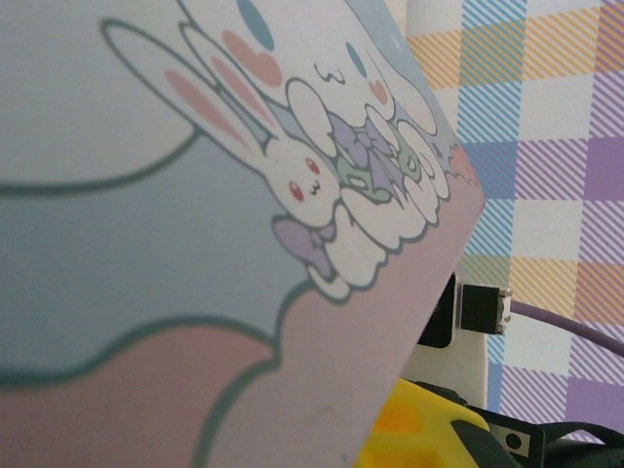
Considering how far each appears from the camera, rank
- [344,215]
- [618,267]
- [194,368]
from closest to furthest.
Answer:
1. [194,368]
2. [344,215]
3. [618,267]

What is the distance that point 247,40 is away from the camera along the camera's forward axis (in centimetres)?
6.9

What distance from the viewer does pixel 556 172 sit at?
21.95 inches

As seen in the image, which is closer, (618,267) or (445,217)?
(445,217)

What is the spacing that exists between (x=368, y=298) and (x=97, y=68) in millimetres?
54

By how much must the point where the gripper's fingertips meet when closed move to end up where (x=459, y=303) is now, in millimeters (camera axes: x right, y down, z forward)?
(75, -1, 96)

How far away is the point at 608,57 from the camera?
1.708ft

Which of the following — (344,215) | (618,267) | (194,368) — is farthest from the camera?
(618,267)

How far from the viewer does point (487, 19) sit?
57.9cm

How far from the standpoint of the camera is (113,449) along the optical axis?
36 mm

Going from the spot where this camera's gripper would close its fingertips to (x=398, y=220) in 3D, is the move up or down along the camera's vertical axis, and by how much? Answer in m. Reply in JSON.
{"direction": "up", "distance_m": 0.038}

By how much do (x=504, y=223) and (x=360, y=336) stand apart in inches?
23.98

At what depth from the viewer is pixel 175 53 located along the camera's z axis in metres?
0.057

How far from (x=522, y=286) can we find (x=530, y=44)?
0.362 m

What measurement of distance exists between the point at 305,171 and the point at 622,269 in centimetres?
64.7

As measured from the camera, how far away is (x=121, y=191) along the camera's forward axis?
0.045m

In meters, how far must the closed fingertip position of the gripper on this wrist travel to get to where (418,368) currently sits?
0.118

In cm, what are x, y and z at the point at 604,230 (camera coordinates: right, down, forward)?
(42.4, -0.7, 53.9)

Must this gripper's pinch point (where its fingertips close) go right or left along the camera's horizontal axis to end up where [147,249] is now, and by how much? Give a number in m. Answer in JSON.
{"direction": "left", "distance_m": 0.020}

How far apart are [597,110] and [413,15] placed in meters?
0.311

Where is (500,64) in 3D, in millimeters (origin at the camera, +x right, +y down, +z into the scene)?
(295, -259, 577)

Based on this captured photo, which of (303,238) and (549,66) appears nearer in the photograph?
(303,238)

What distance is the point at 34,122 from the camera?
0.136 feet

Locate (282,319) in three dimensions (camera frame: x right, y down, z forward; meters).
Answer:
(-0.003, 0.012, 0.054)

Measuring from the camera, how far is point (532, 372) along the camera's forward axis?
0.592 m

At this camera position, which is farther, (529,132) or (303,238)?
(529,132)

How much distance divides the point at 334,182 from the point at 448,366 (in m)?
0.150
